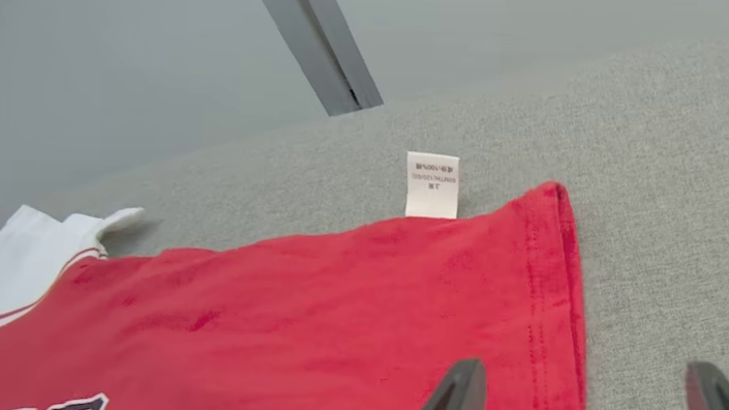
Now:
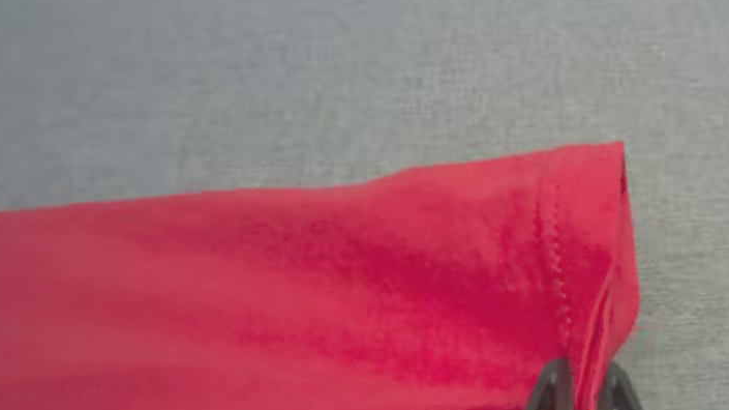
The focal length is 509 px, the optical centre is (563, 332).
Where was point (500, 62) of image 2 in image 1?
[606, 179]
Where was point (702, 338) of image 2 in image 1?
out of view
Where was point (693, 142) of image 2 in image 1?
out of view
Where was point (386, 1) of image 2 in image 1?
[513, 143]
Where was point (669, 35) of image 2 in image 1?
out of view
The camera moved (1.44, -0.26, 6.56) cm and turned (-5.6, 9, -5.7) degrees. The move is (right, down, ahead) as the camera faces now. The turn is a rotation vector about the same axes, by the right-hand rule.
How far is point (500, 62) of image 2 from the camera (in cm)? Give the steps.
Match in image 1: (606, 179)
Lens distortion: small
Without the rotation = (606, 179) rotated by (5.6, -9, 5.7) degrees = (544, 125)
Disparity in y = 125 − 62 = 63 px
Pixels from centre = 125 − 332 = -207 px
Depth = (focal length × move down − pixels from centre × move ahead) ÷ disparity = (509 × (-0.26) − (-207) × 6.56) ÷ 63 = (-132.34 − (-1357.92)) ÷ 63 = 1225.58 ÷ 63 = 19.5 cm
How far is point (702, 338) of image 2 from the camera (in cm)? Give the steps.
Match in image 1: out of view, so can't triangulate
Estimated depth ≈ 13.5 cm
